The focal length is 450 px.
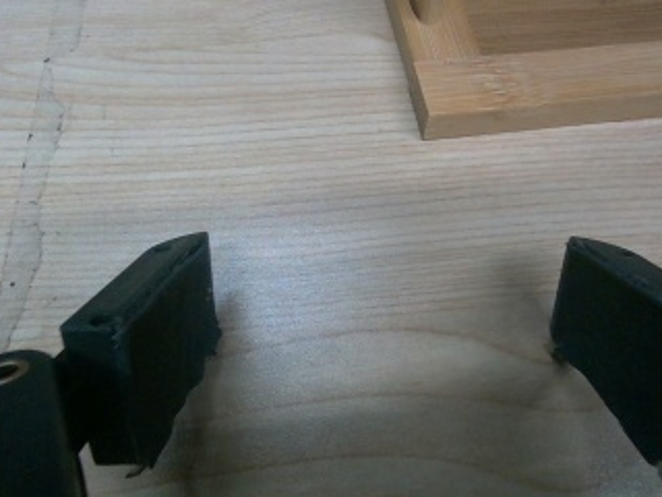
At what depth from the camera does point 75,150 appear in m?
0.127

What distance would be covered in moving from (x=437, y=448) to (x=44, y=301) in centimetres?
9.4

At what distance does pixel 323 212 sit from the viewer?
0.379 ft

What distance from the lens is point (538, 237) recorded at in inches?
4.36

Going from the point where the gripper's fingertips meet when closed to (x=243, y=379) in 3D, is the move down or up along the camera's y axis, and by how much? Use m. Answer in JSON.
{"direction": "down", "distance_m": 0.021}

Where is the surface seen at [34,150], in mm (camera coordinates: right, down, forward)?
(-83, -27, 127)

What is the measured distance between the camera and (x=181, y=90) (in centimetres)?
13.6

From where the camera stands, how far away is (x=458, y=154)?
123mm

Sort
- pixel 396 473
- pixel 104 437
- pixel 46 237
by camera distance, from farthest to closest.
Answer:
pixel 46 237, pixel 396 473, pixel 104 437

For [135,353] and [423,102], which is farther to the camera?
[423,102]

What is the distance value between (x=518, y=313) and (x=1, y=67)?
16.8 centimetres

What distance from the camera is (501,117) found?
123mm

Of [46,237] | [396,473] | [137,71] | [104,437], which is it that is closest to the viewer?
[104,437]

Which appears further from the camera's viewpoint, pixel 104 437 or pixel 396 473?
pixel 396 473

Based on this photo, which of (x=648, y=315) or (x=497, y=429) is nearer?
(x=648, y=315)

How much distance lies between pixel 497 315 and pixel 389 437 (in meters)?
0.037

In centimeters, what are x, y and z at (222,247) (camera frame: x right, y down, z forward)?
(-2.7, 0.0, 11.2)

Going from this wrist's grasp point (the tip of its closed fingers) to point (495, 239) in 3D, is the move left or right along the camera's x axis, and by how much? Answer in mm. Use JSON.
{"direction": "right", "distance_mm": 28}

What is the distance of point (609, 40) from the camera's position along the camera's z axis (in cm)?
13.7

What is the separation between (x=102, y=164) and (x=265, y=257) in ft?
0.180

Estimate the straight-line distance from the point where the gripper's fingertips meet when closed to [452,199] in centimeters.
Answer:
2.8

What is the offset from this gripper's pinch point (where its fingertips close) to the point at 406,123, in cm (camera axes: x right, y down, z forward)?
(0.9, -4.3, 1.5)

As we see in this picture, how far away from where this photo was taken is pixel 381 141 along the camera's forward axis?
0.125m

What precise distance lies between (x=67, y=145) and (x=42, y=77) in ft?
0.101

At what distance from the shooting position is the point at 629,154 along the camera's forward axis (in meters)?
0.122

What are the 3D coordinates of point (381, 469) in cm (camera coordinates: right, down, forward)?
(1.0, 4.4, 8.8)
